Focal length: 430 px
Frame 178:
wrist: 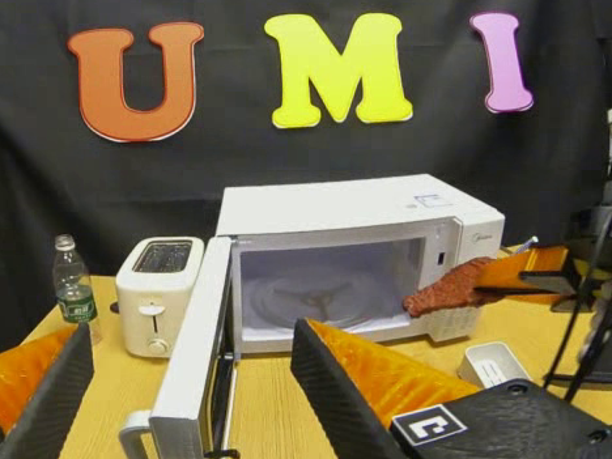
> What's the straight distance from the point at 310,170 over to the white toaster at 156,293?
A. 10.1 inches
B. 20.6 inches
B
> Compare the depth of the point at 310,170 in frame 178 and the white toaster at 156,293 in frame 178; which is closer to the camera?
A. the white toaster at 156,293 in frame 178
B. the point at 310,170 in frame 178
A
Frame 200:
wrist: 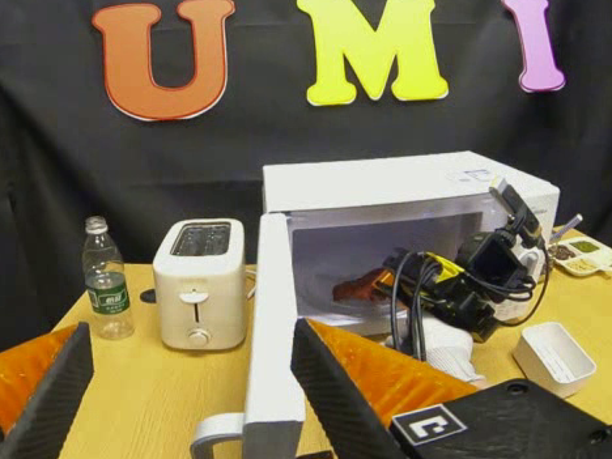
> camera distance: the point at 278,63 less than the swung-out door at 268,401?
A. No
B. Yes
A
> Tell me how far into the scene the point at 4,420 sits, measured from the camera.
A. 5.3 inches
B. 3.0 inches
B
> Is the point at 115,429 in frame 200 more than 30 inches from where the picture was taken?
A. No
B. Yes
A
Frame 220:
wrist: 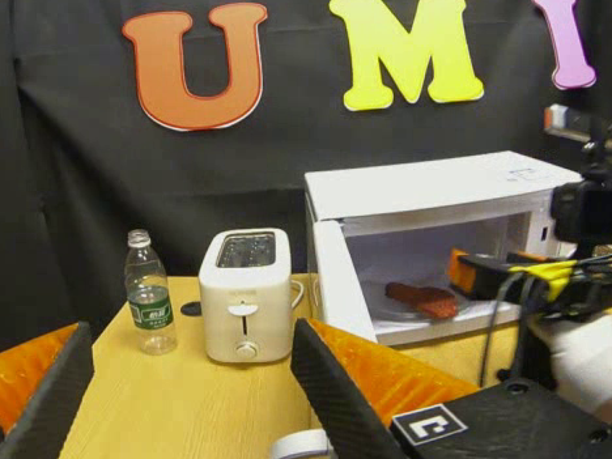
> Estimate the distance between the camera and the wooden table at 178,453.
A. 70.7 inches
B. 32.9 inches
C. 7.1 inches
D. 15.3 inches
D
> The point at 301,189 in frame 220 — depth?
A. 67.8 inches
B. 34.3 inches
B
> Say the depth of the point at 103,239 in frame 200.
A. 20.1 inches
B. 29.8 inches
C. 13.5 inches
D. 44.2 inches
A
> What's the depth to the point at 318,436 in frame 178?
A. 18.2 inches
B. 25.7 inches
A
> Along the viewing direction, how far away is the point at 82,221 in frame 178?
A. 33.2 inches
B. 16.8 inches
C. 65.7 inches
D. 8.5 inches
A
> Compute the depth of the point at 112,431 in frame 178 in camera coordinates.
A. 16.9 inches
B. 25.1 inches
A
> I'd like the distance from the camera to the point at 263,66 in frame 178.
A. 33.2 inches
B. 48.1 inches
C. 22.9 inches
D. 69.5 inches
A
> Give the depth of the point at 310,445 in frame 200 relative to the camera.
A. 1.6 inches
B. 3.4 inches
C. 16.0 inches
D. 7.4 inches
C
